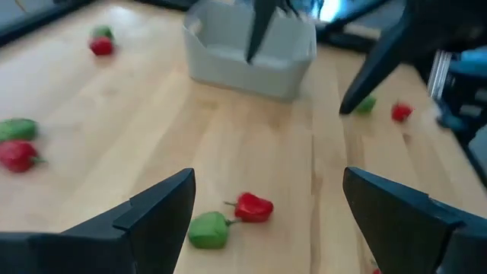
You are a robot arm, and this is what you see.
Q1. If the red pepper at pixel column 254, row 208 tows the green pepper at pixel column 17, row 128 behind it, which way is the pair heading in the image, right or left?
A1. right

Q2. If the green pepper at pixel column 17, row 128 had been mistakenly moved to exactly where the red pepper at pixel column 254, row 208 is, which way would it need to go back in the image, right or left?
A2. left

